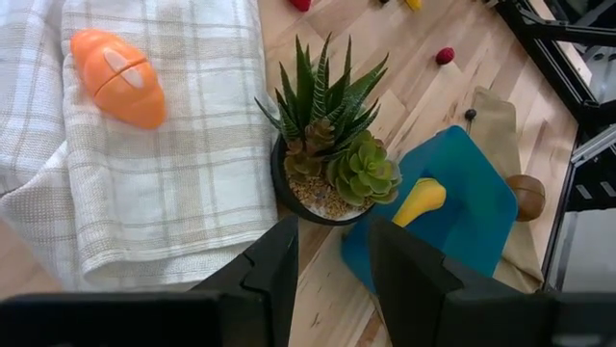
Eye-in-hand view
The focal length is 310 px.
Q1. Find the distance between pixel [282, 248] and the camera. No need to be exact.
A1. 0.08 m.

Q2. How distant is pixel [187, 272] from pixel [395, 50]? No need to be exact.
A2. 0.37 m.

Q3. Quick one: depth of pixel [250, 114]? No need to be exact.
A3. 0.26 m.

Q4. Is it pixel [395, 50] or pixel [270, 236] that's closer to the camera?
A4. Pixel [270, 236].

